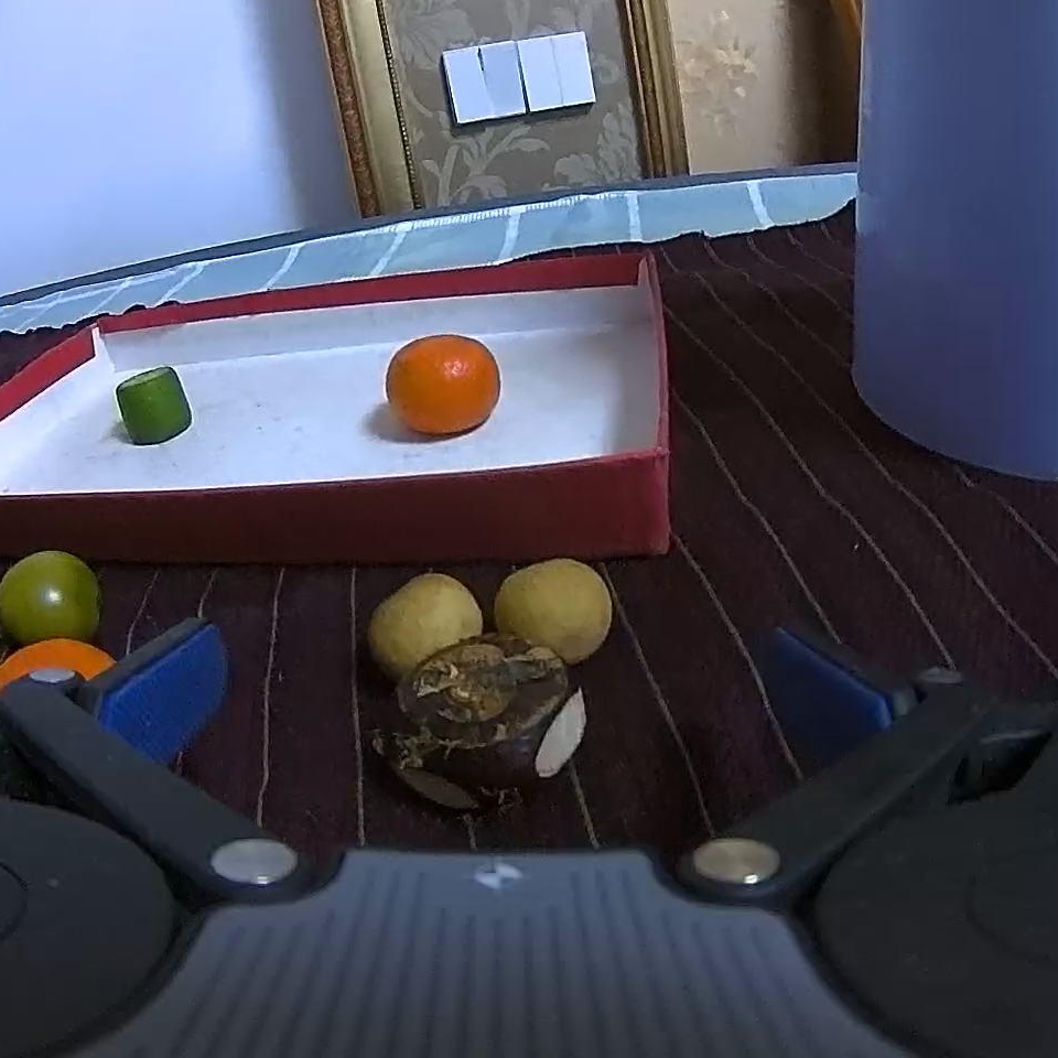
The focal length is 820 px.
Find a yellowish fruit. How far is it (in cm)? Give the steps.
Location: (556, 604)
Edges: (505, 580), (609, 629)
Span in the image = sqrt((609 - 505)**2 + (629 - 580)**2) = 115 px
Actual span ~ 2.7 cm
Depth = focal length * actual span / span in the image = 820 * 2.7 / 115 = 19.3 cm
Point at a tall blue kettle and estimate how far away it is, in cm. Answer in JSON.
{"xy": [1051, 212], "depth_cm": 19.4}
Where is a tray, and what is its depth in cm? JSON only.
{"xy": [292, 460], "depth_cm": 31.7}
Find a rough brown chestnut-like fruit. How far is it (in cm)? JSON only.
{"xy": [488, 709], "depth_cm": 16.1}
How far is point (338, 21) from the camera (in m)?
0.840
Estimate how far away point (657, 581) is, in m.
0.217
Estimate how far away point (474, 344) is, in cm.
30.7
